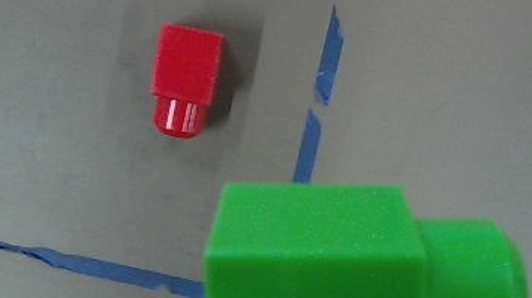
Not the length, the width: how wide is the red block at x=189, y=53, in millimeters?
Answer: Approximately 31 mm
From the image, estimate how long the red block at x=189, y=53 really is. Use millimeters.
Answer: Approximately 56 mm
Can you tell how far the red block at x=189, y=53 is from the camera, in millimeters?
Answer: Approximately 350 mm
